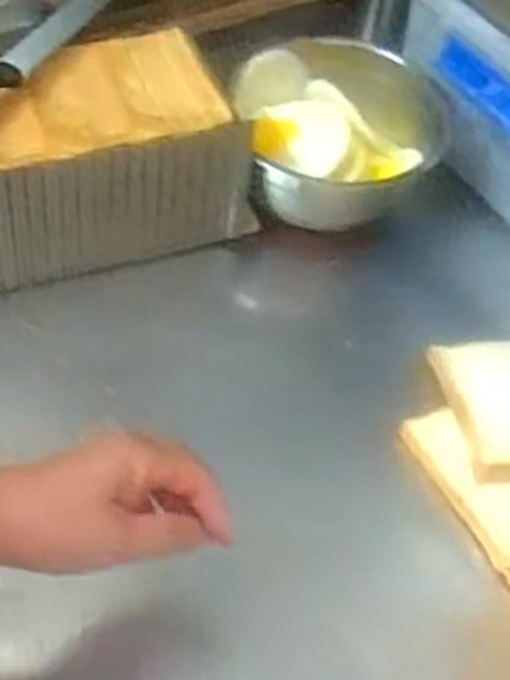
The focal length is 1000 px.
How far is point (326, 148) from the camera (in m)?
0.765
